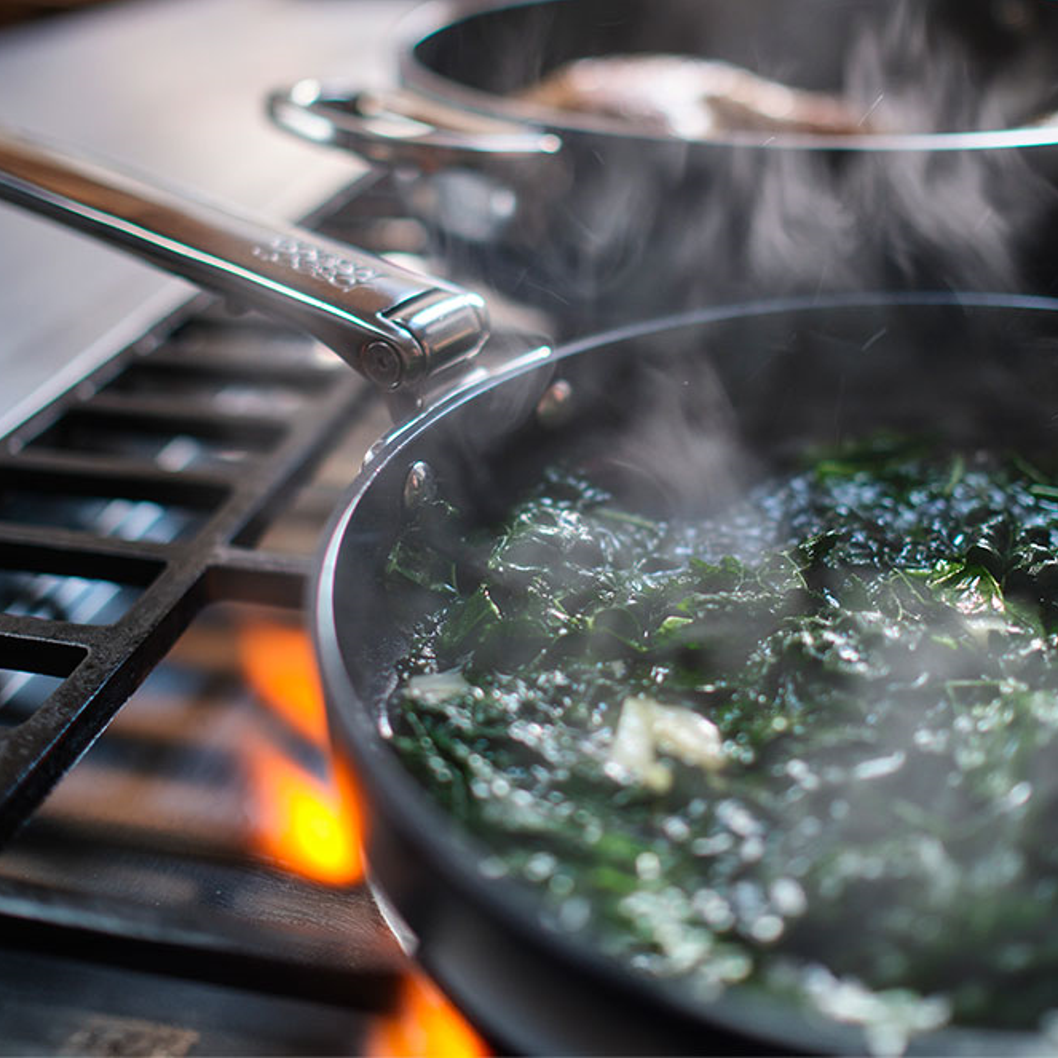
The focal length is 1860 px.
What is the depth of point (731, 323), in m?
0.47
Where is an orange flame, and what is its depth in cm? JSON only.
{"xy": [281, 781], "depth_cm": 44.1}
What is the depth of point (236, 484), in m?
0.51
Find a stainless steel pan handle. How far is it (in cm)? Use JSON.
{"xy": [187, 236], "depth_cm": 45.9}
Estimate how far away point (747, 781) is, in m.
0.38
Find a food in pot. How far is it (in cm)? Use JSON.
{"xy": [696, 99], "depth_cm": 69.7}
